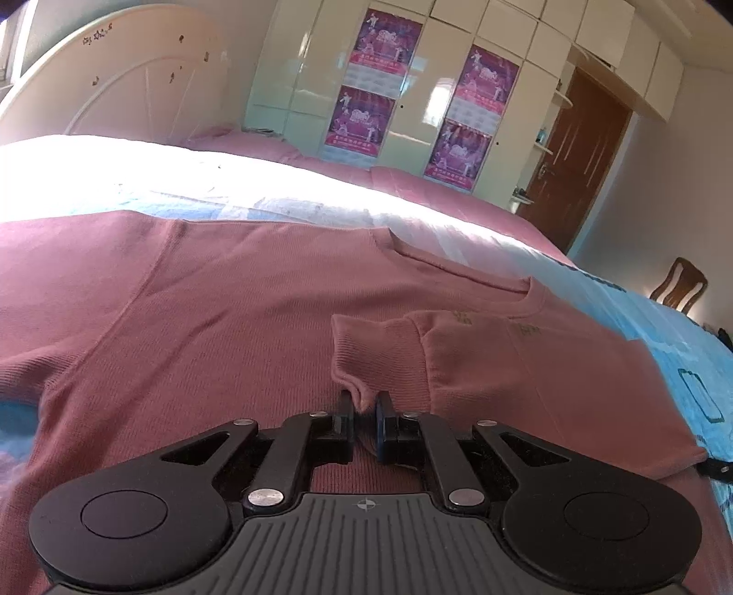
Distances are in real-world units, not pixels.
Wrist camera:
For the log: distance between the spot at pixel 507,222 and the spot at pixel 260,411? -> Approximately 177.7 centimeters.
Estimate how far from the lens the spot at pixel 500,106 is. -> Roughly 208.0 centimeters.
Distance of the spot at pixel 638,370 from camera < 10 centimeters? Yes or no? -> no
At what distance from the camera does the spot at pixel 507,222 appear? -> Roughly 164.1 centimeters from the viewpoint.
